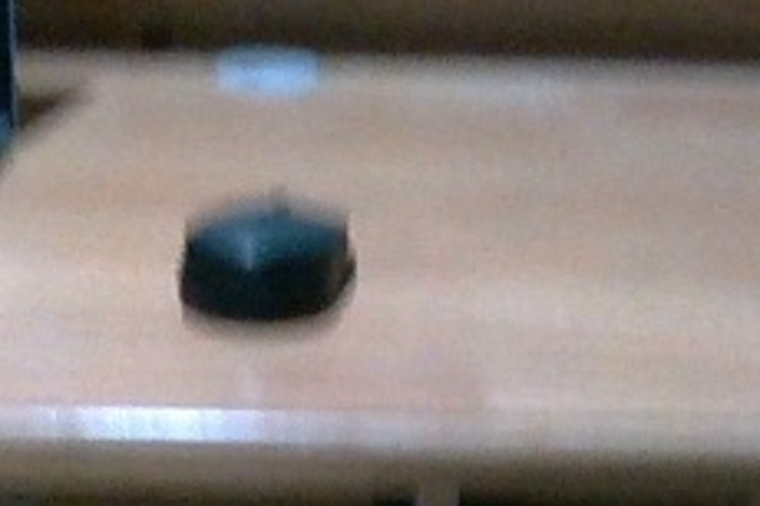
> Can I get the width of the mouse? Roughly is fine. Tell me briefly.
About 7 centimeters, judging by the image.
> What's the depth to the mouse? Roughly is fine. Tell me briefly.
Maybe 47 centimeters.
